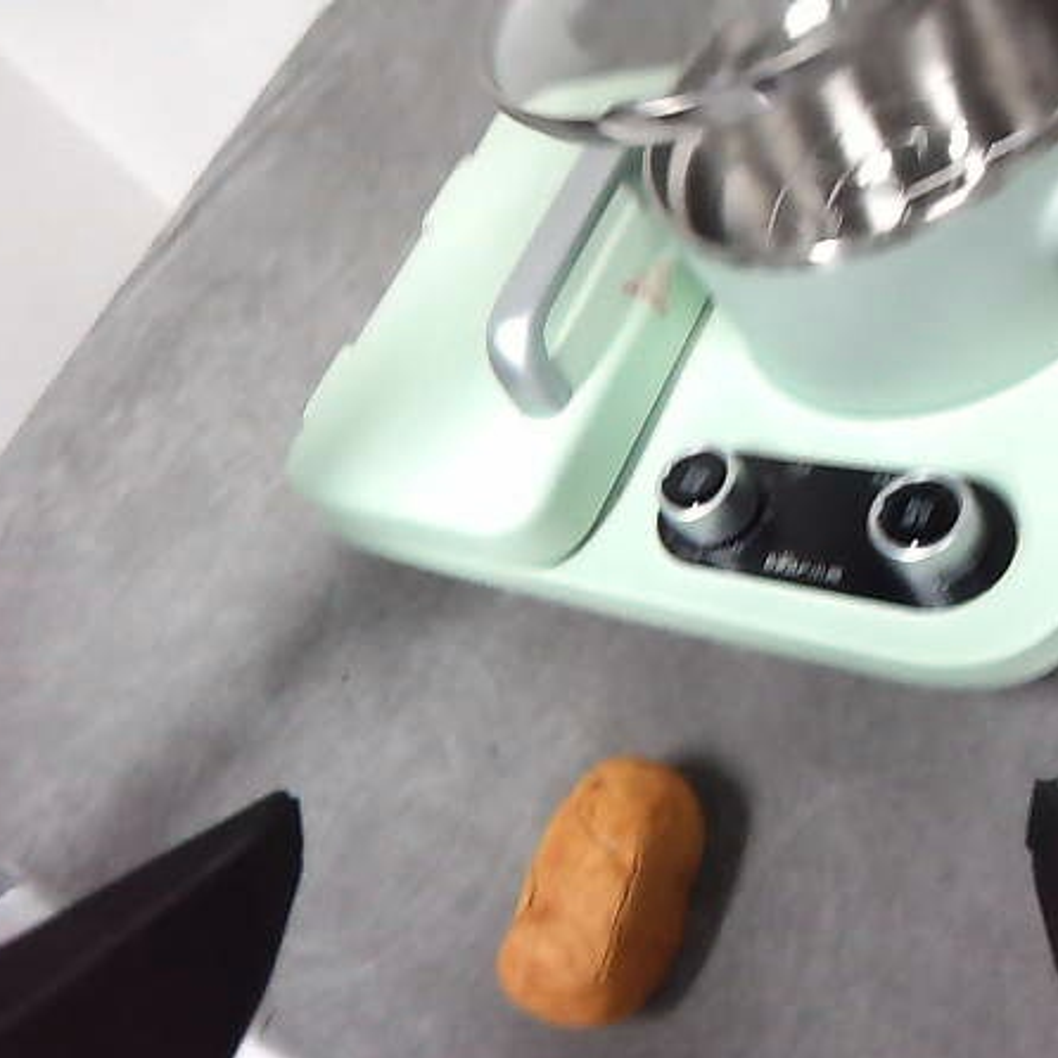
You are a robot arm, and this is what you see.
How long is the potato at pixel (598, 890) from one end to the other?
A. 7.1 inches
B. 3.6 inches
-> B
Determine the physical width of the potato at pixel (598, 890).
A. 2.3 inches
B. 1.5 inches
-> A
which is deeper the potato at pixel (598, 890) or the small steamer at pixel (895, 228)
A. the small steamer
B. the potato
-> B
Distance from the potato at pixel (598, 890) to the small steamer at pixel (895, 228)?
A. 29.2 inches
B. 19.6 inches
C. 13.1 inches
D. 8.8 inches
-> D
